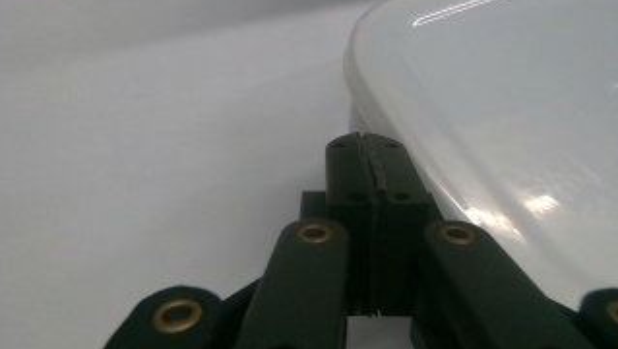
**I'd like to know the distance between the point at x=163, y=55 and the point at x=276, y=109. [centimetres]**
6.5 cm.

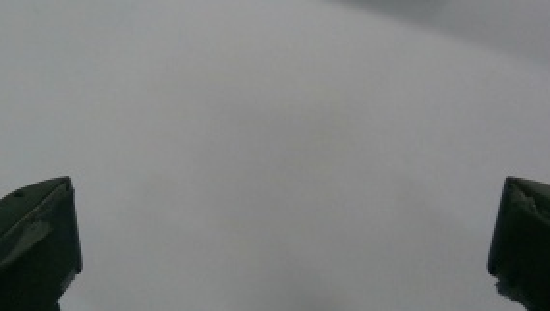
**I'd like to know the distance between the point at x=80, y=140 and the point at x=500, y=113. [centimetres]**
19.2 cm.

